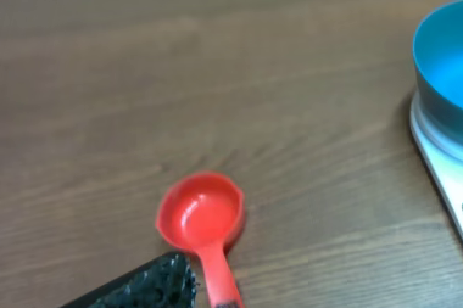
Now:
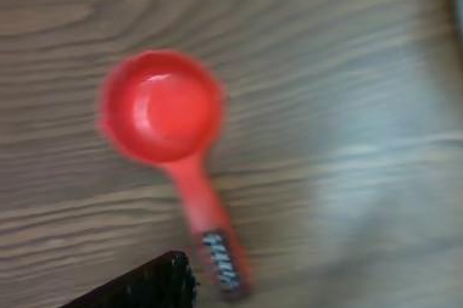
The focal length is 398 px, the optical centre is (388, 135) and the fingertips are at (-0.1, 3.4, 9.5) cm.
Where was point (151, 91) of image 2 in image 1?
[193, 204]
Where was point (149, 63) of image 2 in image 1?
[193, 184]
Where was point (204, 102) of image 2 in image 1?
[229, 208]
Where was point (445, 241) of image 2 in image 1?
out of view
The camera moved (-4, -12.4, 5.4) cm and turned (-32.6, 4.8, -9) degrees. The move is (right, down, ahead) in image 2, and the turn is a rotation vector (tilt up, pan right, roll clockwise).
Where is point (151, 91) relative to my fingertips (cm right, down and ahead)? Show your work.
In image 1: (193, 204)
Lens distortion: small
Without the rotation = (193, 204) rotated by (32.6, -4.8, 9) degrees = (138, -75)
Disparity in y = -75 - 91 = -166 px
Pixels from centre = -75 - 135 = -210 px
Depth = (focal length · move down - pixels from centre · move ahead) / disparity = (398 · (-12.4) - (-210) · 5.4) / (-166) = (-4935.2 - (-1134)) / (-166) = -3801.2 / (-166) = 22.9 cm
Right of the camera = (x - centre x) · depth / focal length = (151 - 388) · 22.9 / 398 = -13.6 cm
Down from the camera = (y - centre y) · depth / focal length = (91 - 135) · 22.9 / 398 = -2.5 cm
Offset = (right, down, depth) - fingertips = (-13.6, -2.5, 22.9) - (-0.1, 3.4, 9.5) = (-13.5, -5.9, 13.4) cm
Would the fingertips close on that exact spot? no
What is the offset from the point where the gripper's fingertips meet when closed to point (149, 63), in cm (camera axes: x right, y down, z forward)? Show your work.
In image 1: (193, 184)
Lens distortion: small
Without the rotation = (193, 184) rotated by (32.6, -4.8, 9) degrees = (134, -101)
Disparity in y = -101 - 63 = -164 px
Pixels from centre = -101 - 135 = -236 px
Depth = (focal length · move down - pixels from centre · move ahead) / disparity = (398 · (-12.4) - (-236) · 5.4) / (-164) = (-4935.2 - (-1274.4)) / (-164) = -3660.8 / (-164) = 22.3 cm
Right of the camera ≈ -13.5 cm
Down from the camera ≈ -4.1 cm
Offset = (right, down, depth) - fingertips = (-13.5, -4.1, 22.3) - (-0.1, 3.4, 9.5) = (-13.4, -7.5, 12.8) cm
Would the fingertips close on that exact spot? no
